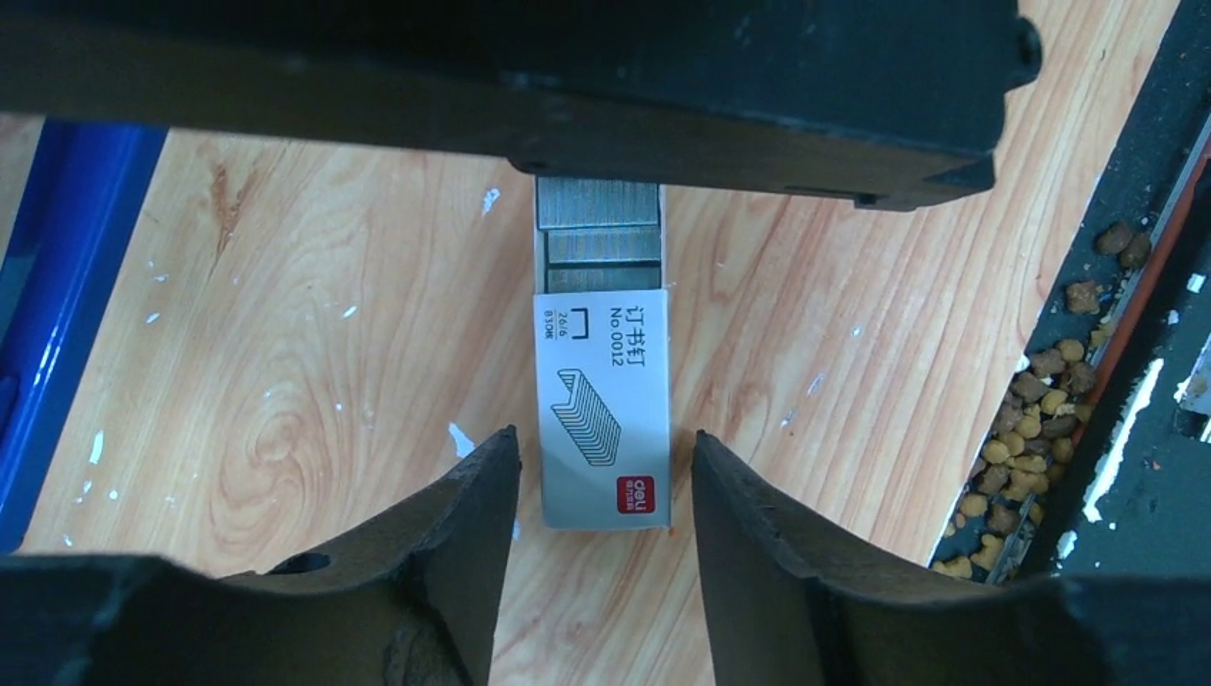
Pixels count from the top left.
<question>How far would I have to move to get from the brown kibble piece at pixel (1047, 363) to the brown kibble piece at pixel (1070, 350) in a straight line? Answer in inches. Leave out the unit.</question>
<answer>0.3</answer>
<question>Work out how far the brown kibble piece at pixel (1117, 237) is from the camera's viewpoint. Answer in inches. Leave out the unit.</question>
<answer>6.5</answer>
